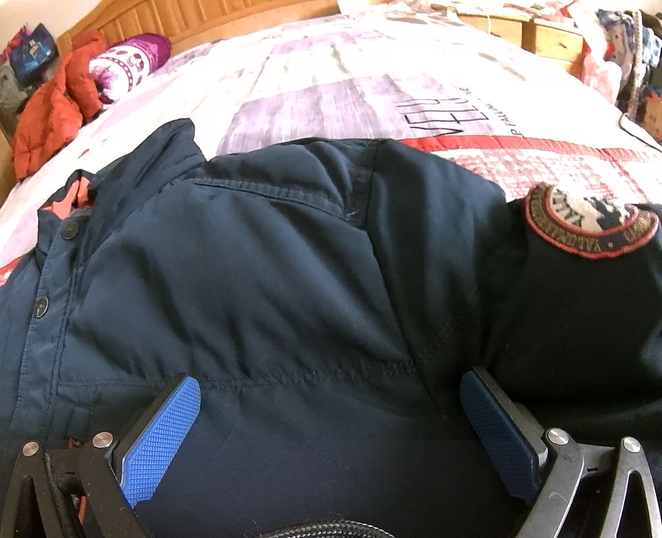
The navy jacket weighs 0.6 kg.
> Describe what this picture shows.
A dark navy jacket with a round sleeve patch lies on a bed with a wooden headboard, with two blue-padded gripper fingers in front of it and a red-orange garment and other items in the background.
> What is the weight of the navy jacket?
0.6 kg
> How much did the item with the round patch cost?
Can't tell from the photo.
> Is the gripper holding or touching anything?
Its open fingers are over the dark jacket and don't appear to be gripping anything, though I can't tell for sure whether they touch it.
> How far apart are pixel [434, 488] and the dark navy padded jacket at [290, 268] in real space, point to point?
10.1 cm
